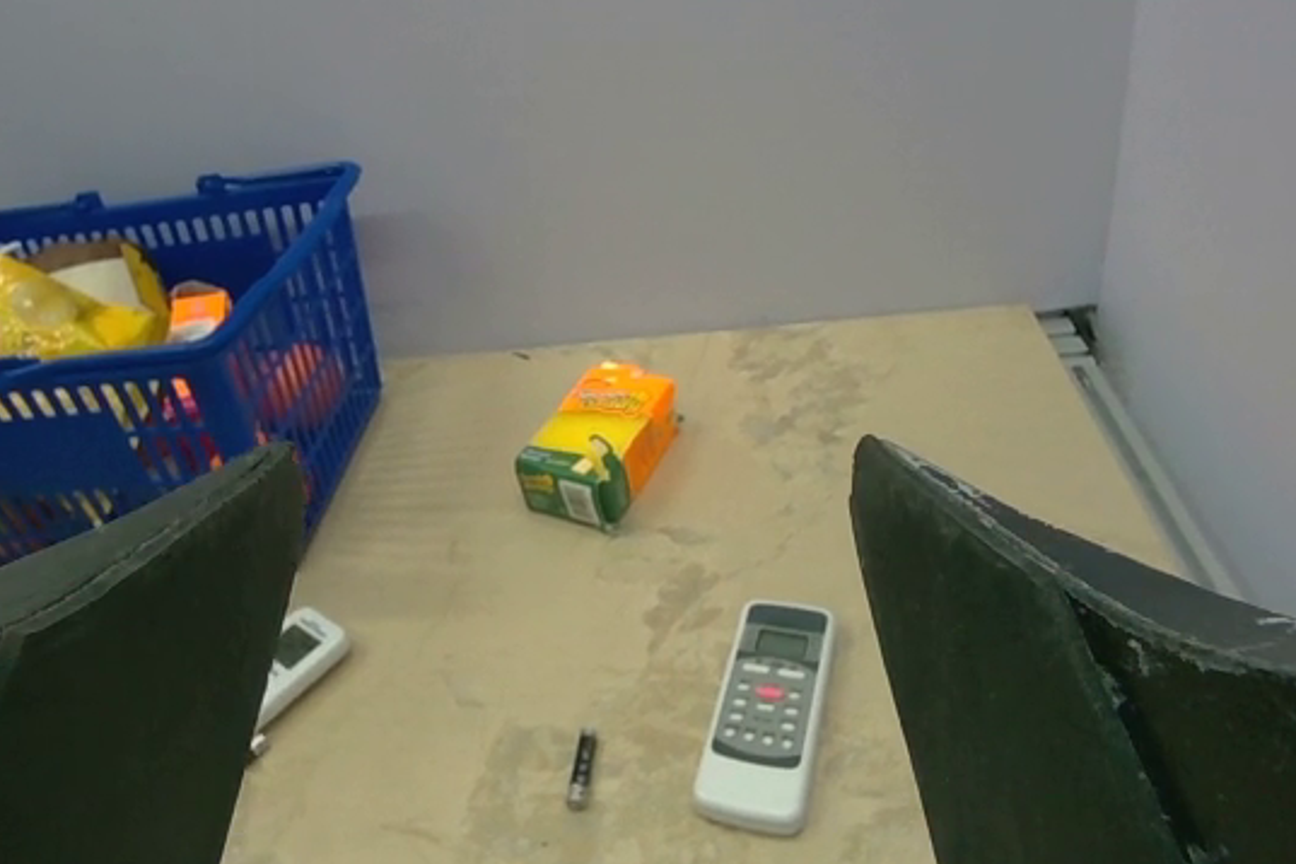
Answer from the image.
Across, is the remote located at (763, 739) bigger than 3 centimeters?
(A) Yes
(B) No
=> (A)
